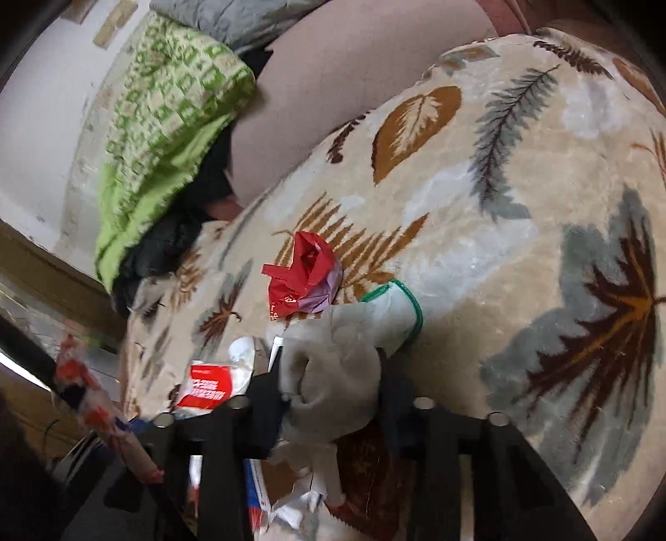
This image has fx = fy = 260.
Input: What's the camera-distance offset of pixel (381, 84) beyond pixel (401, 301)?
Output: Pixel (381, 84) is 170 millimetres farther back.
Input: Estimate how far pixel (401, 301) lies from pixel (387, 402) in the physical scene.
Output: The distance is about 60 millimetres.
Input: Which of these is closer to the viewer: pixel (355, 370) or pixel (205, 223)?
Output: Going with pixel (355, 370).
